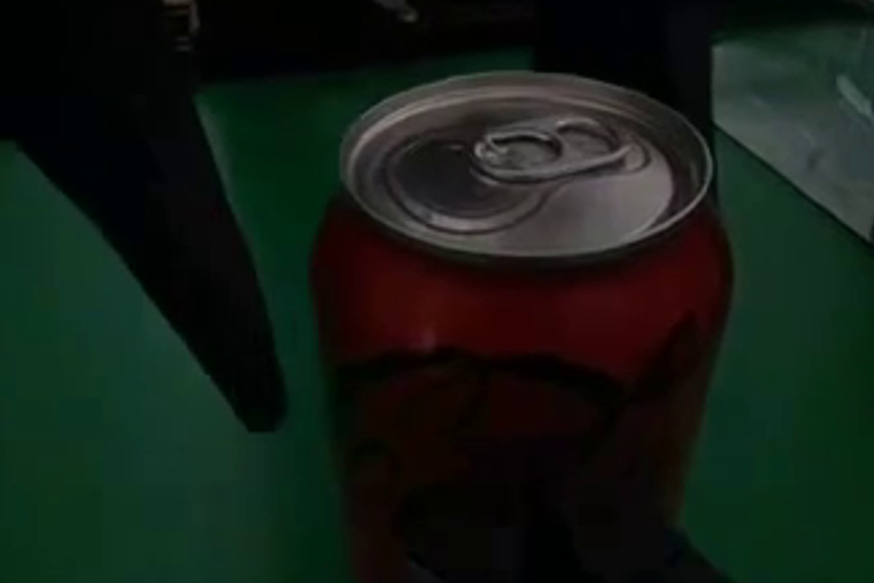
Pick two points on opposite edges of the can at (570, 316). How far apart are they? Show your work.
Physical size ≈ 6.0 cm
Opposite edges: (321, 350), (730, 295)
Size in the image = sqrt((730 - 321)^2 + (350 - 295)^2) = 413 px
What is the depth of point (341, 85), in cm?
45.0
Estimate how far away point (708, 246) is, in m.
0.125
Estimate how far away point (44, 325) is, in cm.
30.0
